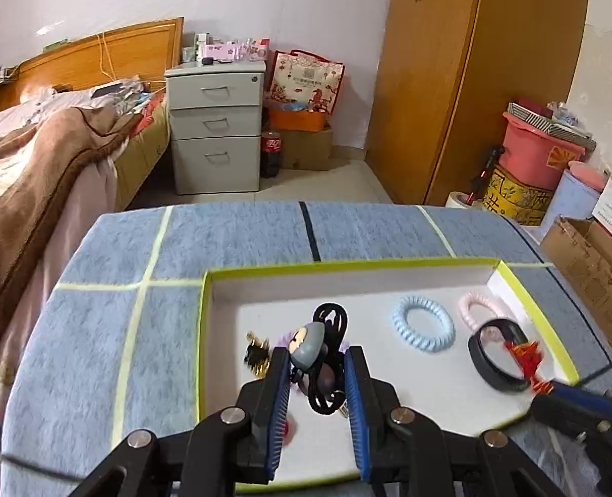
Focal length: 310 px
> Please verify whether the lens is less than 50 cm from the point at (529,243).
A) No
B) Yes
B)
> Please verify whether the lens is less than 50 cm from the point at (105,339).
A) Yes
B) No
A)
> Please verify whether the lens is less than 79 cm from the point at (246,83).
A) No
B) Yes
A)
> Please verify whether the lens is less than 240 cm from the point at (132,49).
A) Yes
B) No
A)
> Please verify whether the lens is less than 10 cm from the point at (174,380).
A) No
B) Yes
A)
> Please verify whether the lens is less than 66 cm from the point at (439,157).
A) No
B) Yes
A)
